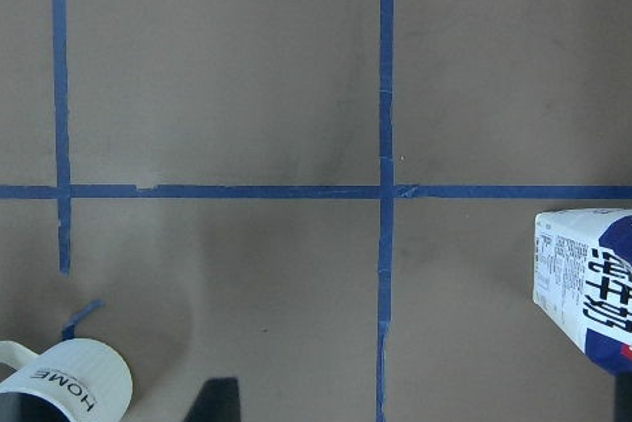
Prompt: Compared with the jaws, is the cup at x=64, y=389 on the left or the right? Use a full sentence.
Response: The lateral correction needed for the cup at x=64, y=389 is to the left.

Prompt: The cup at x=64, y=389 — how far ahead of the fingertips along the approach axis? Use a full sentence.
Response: Along the gripper's pointing direction, the cup at x=64, y=389 lies ahead of the fingertips by 0.235 metres.

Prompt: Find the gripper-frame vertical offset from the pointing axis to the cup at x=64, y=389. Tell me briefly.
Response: Move 0.112 metres down.

